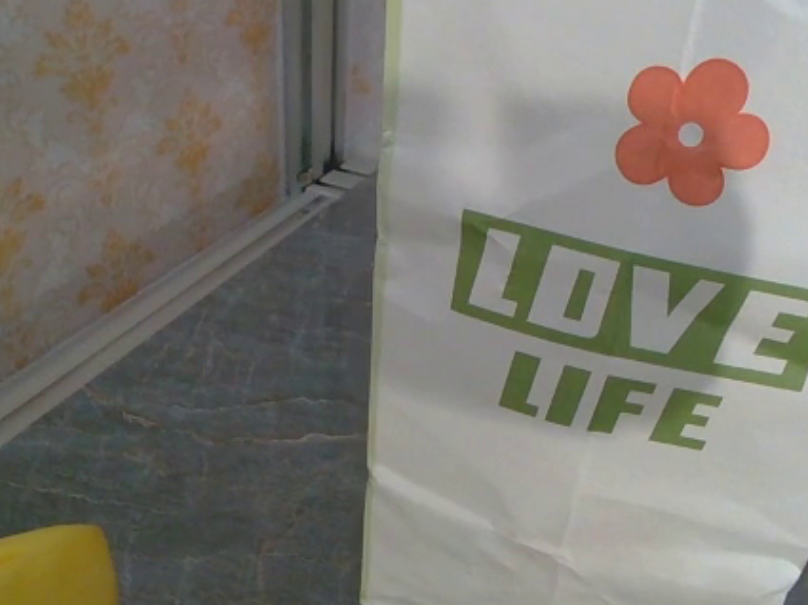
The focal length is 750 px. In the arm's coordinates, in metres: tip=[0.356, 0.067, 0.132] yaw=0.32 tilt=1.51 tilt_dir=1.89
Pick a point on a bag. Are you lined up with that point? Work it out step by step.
Bag: at (727, 75)
Spot straight below the gripper: below the image
Offset right in the image ≈ 0.037 m
Offset up in the image ≈ 0.063 m
Image right, in the arm's axes = (cos(yaw), sin(yaw)) = (cos(0.32), sin(0.32)) = (0.949, 0.315)
Image up, in the arm's axes = (-sin(yaw), cos(yaw)) = (-0.315, 0.949)
Move = offset right * image right + offset up * image up = 0.037 * (0.949, 0.315) + 0.063 * (-0.315, 0.949) = (0.015, 0.071) m
Target = tip + move = (0.356, 0.067) + (0.015, 0.071) = (0.371, 0.138) m
Distance to move = sqrt(0.015^2 + 0.071^2) = 0.073 m
Lined up (within 0.02 m)? 0.073 >= 0.02, so no
